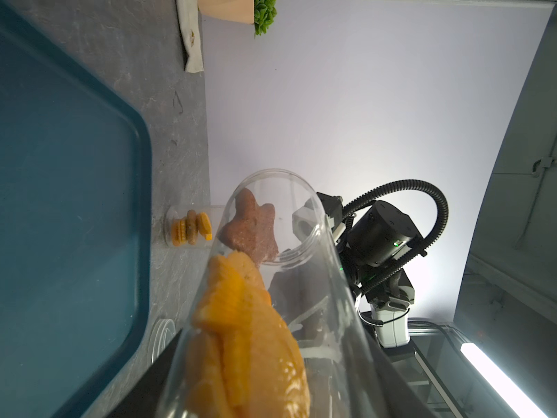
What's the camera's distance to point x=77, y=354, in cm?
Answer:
That's 15.4 cm.
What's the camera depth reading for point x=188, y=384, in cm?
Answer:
It's roughly 5.9 cm from the lens.
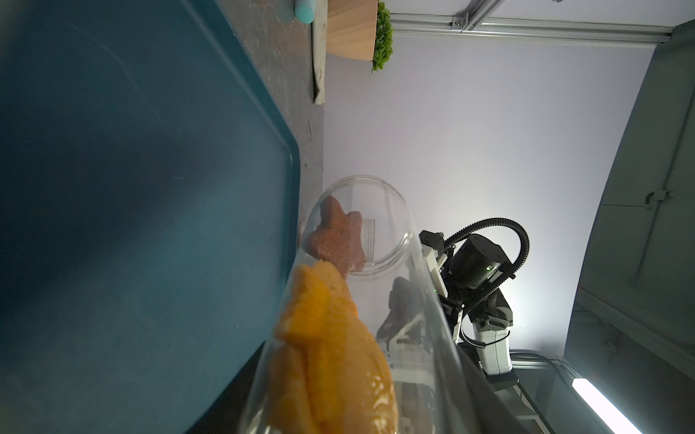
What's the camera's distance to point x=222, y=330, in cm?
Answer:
That's 15.3 cm.
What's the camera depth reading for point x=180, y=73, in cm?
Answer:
It's roughly 10.6 cm from the lens.
